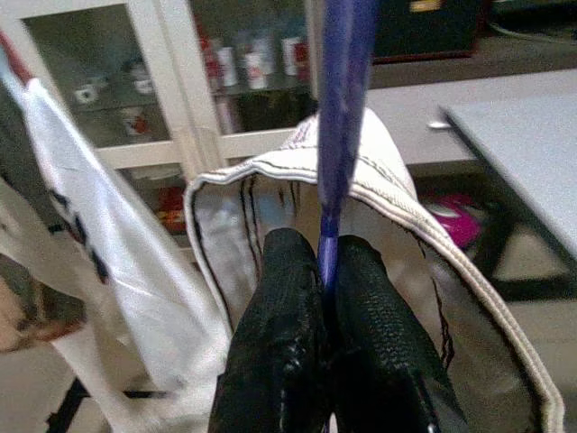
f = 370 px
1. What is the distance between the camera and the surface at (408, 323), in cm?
6.2 centimetres
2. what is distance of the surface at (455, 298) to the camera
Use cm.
9.8 centimetres
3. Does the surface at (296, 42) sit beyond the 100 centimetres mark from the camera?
no
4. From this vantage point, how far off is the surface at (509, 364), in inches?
3.6 inches
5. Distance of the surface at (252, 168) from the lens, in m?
0.106 metres
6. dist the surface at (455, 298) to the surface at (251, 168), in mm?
67 millimetres
